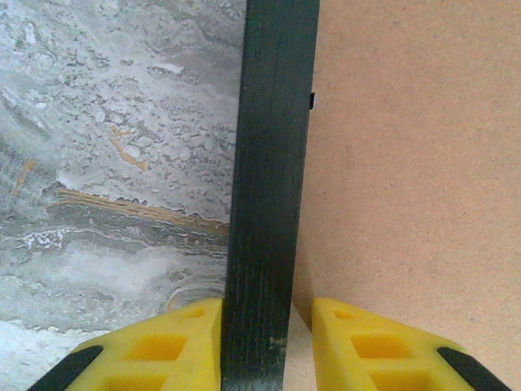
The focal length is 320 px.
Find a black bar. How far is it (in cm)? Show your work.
Position in the image: (281, 26)
Edges: (233, 192), (299, 198)
Apparent span = sqrt((299 - 233)**2 + (198 - 192)**2) = 66 px
Real span ~ 1.7 cm
Distance = focal length * real span / apparent span = 320 * 1.7 / 66 = 8.2 cm
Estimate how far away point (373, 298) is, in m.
0.11
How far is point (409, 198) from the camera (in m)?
0.11
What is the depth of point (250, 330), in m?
0.08
